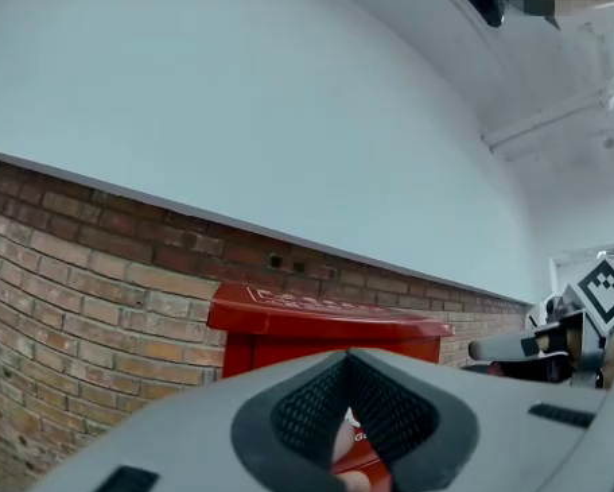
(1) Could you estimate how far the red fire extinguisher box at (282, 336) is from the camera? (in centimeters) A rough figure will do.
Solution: Approx. 18 centimeters
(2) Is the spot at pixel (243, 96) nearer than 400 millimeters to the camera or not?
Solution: No
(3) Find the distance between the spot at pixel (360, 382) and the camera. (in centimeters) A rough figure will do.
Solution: Approx. 9 centimeters
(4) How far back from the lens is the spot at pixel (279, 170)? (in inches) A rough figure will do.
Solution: Approx. 20 inches
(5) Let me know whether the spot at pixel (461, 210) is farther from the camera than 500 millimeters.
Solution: Yes
